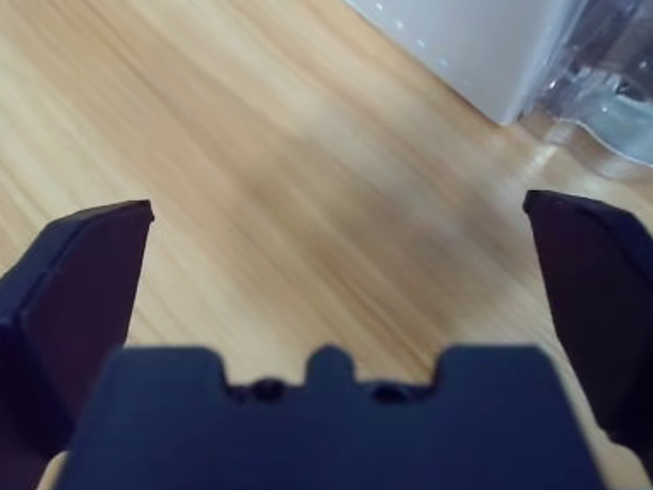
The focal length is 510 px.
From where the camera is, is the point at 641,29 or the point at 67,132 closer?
the point at 641,29

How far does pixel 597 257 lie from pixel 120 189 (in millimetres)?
217

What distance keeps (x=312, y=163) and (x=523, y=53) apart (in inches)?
4.16

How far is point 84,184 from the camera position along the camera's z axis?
25.2 cm

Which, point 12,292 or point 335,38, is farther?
point 335,38

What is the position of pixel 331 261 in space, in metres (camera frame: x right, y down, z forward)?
(0.002, 0.007, 0.223)

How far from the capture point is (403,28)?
205 mm

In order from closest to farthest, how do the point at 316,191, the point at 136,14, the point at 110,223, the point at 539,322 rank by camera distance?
1. the point at 110,223
2. the point at 539,322
3. the point at 316,191
4. the point at 136,14

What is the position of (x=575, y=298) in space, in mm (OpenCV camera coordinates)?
(49, 11, 101)

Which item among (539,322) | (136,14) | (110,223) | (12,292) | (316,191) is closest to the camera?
(12,292)

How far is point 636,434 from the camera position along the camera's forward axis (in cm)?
8.5

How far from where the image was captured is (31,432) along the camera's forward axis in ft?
0.27

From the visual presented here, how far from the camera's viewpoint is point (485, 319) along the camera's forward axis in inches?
8.20

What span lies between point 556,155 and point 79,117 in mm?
227

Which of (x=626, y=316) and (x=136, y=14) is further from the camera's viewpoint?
(x=136, y=14)

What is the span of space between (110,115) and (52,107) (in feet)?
0.11

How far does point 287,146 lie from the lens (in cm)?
23.2

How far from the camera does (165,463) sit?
0.157 feet

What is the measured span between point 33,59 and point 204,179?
12.1 cm

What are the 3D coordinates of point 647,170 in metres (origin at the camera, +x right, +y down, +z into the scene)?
(0.127, -0.029, 0.200)

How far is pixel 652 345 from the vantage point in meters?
0.08

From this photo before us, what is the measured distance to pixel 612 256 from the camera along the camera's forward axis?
0.291ft
